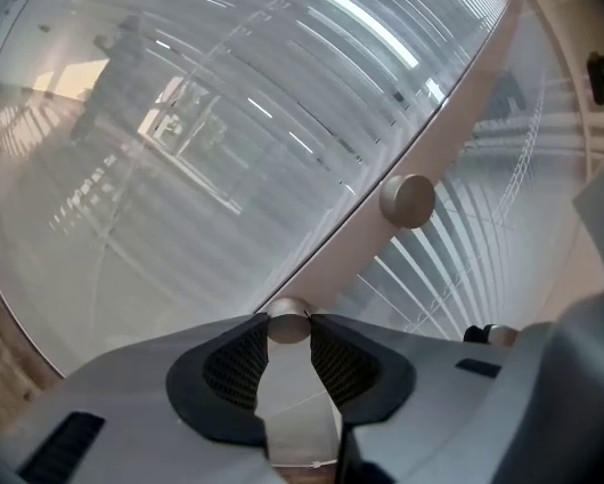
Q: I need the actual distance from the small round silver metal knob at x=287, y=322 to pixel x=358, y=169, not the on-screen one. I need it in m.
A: 0.116 m.
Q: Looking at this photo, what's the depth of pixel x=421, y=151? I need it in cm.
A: 9.4 cm.
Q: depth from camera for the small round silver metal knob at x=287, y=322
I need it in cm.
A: 10.0 cm.
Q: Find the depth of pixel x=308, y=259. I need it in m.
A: 0.108 m.
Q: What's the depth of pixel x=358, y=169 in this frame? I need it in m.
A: 0.120 m.
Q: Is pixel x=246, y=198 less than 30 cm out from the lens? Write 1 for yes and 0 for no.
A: 1
